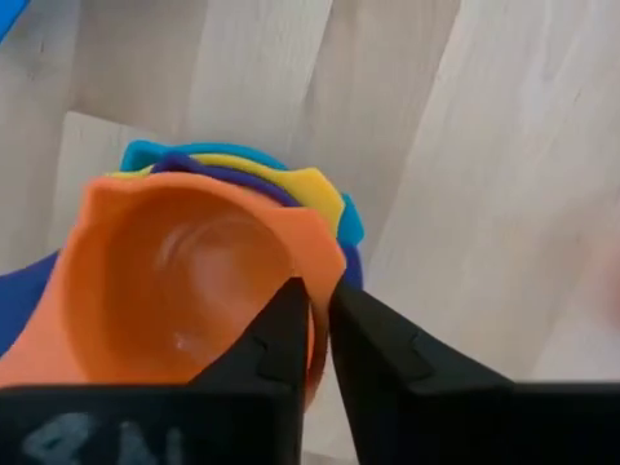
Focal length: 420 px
> Depth of the orange cup at <171, 284> from the viewer?
A) 0.225m
B) 0.130m
C) 0.390m
D) 0.075m
B
> I'd like to know how much farther pixel <571, 295> is than pixel <277, 76> from where the camera is.
A) 0.035m
B) 0.050m
C) 0.104m
D) 0.072m
A
> Can you tell me whether pixel <133, 358> or pixel <75, 102> is closer to the camera?
A) pixel <75, 102>
B) pixel <133, 358>
B
> Let me know the depth of pixel <429, 57>.
A) 0.170m
B) 0.324m
A
> Find the depth of pixel <129, 238>.
A) 0.115m
B) 0.063m
A
> How far is pixel <75, 102> to the orange cup at <171, 284>?
A) 0.090m
B) 0.146m
A
> Depth reading at pixel <327, 331>?
A) 0.100m
B) 0.151m
A
> What's the length of the vector from pixel <277, 76> to pixel <429, 57>?
A) 0.043m
B) 0.060m
B
